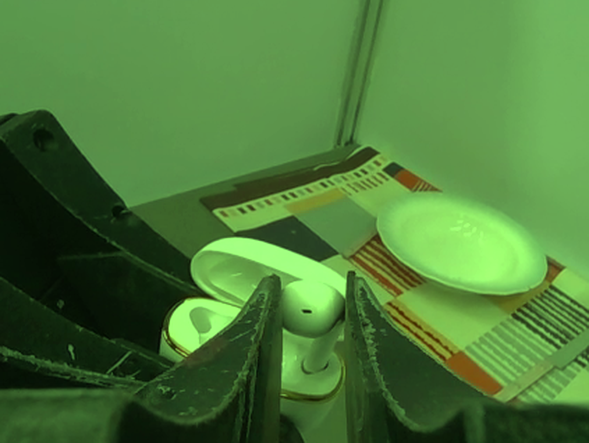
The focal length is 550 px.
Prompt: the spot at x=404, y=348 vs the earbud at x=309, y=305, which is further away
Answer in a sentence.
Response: Measured from the camera, the farther of the spot at x=404, y=348 and the earbud at x=309, y=305 is the earbud at x=309, y=305.

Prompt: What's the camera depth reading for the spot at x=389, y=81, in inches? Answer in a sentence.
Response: From where the picture was taken, the spot at x=389, y=81 is about 34.3 inches away.

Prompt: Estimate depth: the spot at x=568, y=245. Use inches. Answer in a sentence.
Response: From the lens, the spot at x=568, y=245 is about 28.4 inches away.

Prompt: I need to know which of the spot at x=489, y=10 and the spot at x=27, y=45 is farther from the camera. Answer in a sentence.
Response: Between the spot at x=489, y=10 and the spot at x=27, y=45, the greater distance from the camera belongs to the spot at x=489, y=10.

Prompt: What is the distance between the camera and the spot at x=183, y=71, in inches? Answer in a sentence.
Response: The estimated depth of the spot at x=183, y=71 from the camera is 27.1 inches.

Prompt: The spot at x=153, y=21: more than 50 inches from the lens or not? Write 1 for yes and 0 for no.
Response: 0

